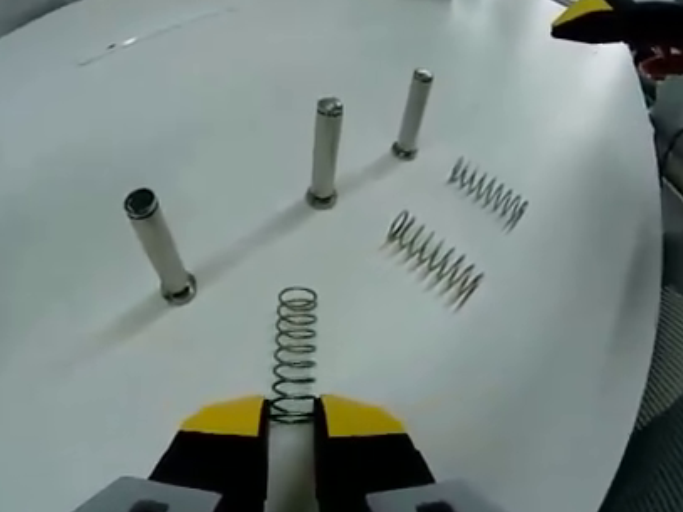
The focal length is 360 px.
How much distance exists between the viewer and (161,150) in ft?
0.66

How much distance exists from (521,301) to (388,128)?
0.476ft

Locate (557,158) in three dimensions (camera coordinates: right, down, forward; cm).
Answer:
(18.3, -7.7, 24.9)

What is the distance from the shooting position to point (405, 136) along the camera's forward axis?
207 millimetres

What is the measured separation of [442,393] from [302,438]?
5.9 cm

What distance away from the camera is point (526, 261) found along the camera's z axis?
18.1 centimetres

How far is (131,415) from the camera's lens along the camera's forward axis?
11.3 cm

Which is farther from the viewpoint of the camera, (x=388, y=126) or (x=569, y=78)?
(x=569, y=78)

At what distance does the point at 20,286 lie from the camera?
0.13 m

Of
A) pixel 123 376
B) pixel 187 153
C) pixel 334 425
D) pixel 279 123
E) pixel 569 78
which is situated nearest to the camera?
pixel 334 425

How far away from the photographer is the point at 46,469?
0.09 m

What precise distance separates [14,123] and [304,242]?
0.32 metres

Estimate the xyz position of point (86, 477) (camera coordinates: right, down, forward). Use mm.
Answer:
(-96, 91, 92)

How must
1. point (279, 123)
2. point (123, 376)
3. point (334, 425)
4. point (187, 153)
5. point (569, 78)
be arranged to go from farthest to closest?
point (569, 78) > point (279, 123) > point (187, 153) > point (123, 376) > point (334, 425)

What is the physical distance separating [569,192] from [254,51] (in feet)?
1.02

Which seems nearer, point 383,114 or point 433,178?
point 433,178

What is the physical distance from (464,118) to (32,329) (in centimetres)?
32.1

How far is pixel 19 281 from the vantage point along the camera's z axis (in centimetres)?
13.3

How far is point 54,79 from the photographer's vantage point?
265 millimetres

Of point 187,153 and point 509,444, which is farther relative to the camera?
point 187,153

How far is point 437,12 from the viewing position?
47.2 cm

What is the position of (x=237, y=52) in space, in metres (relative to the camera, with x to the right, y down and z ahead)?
(-0.098, -0.199, 0.297)

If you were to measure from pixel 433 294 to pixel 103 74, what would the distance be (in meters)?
0.36
